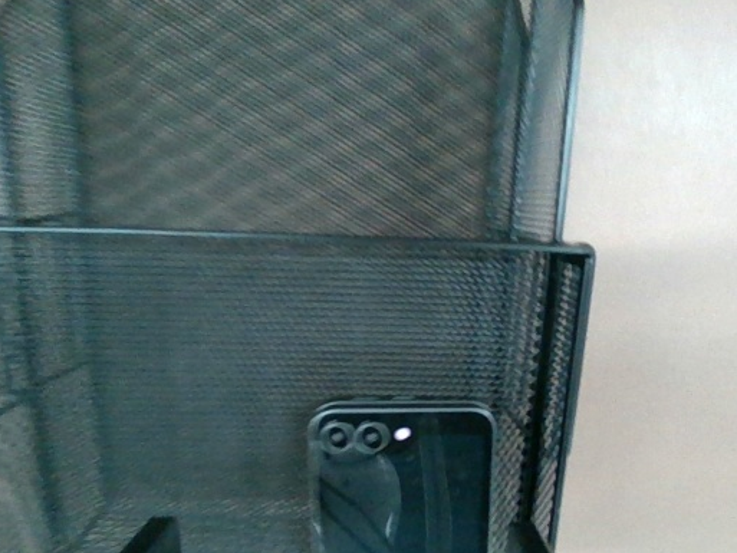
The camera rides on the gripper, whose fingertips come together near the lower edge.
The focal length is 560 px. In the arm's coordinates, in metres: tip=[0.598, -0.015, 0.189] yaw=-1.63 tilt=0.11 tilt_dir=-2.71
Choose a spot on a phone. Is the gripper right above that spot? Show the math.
Phone: pixel (400, 466)
Going straight down, the gripper lands at: (349, 460)
Gap right in the image ≈ 0.019 m
Gap up in the image ≈ -0.002 m
Image right, in the arm's axes = (cos(yaw), sin(yaw)) = (cos(-1.63), sin(-1.63)) = (-0.059, -0.998)
Image up, in the arm's axes = (-sin(yaw), cos(yaw)) = (0.998, -0.059)
Move = gap right × image right + gap up × image up = 0.019 × (-0.059, -0.998) + (-0.002) × (0.998, -0.059) = (-0.003, -0.019) m
Target = tip + move = (0.598, -0.015) + (-0.003, -0.019) = (0.595, -0.034) m
Distance to move = √((-0.003)² + (-0.019)²) = 0.019 m
Lined up (within 0.02 m)? 0.019 < 0.02, so yes
